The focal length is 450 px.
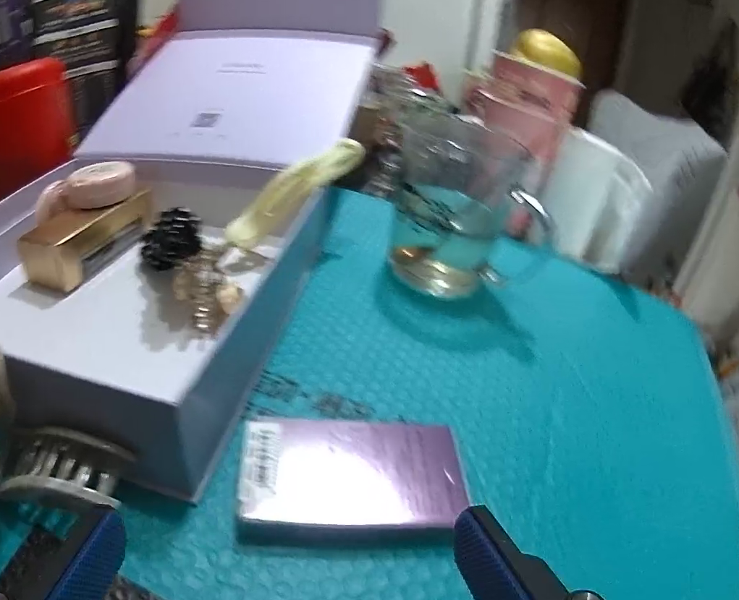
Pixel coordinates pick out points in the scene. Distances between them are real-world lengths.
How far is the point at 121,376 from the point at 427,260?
0.653 ft

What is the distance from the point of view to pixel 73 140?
329mm

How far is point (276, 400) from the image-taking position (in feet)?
0.67

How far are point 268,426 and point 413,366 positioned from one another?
0.319 feet

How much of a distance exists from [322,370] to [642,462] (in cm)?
19.3

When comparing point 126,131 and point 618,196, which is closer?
point 126,131

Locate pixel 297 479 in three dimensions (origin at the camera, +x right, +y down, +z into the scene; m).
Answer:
(-0.026, 0.067, 0.154)

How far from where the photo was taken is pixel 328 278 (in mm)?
300

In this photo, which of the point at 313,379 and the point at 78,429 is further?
the point at 313,379

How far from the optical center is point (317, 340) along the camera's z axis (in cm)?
24.6

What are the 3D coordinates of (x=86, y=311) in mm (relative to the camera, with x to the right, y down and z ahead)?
(-168, 1, 230)

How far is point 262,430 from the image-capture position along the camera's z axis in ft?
0.56

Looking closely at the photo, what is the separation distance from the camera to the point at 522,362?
0.865ft

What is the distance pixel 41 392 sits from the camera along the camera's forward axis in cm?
12.7

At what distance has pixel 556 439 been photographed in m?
0.22

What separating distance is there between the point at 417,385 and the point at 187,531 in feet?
0.45

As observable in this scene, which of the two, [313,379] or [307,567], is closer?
[307,567]

